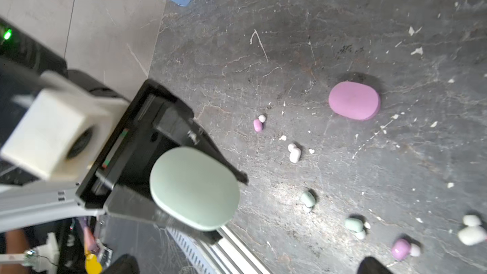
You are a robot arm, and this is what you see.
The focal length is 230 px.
In the image, the sideways direction toward the earbuds for the gripper is right.
Relative to the pink case at (354,100), the gripper is on the left.
Considering only the image's vertical axis, the way the pink case at (354,100) lies from the earbuds is up.
